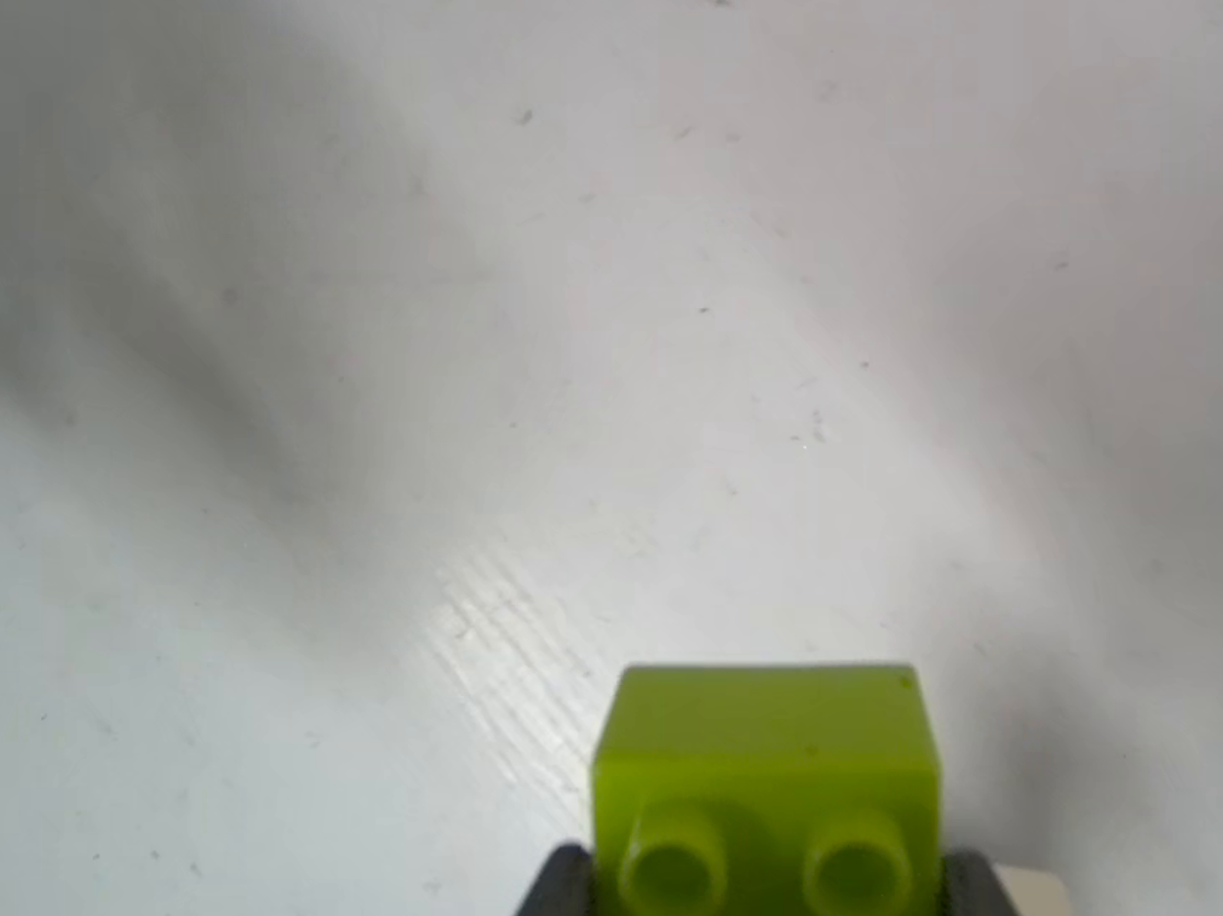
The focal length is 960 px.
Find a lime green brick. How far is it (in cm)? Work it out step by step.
Pixel: (764, 778)
Endpoints: (594, 804), (938, 804)
Span in the image = 938 − 594 = 344 px
Actual span ≈ 3.1 cm
Distance from the camera = focal length × actual span / span in the image = 960 × 3.1 / 344 = 8.7 cm
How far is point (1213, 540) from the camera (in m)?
0.19
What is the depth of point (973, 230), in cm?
19.2
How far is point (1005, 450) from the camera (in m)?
0.19
